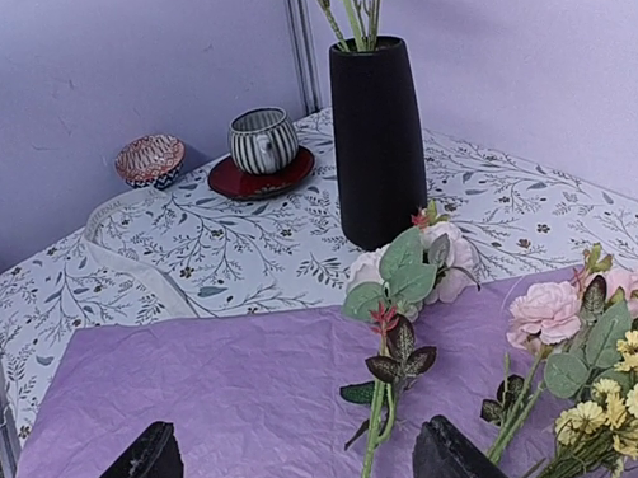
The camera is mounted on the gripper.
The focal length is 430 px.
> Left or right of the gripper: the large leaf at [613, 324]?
Right.
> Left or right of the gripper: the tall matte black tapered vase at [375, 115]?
Right.
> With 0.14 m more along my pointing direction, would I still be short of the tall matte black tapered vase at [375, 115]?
Yep.
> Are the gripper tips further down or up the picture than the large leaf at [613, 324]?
Down.
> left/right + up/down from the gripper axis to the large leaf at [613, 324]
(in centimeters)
Right 23.3 cm / down 8.7 cm.
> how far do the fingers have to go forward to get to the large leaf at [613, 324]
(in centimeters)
12.9 cm.
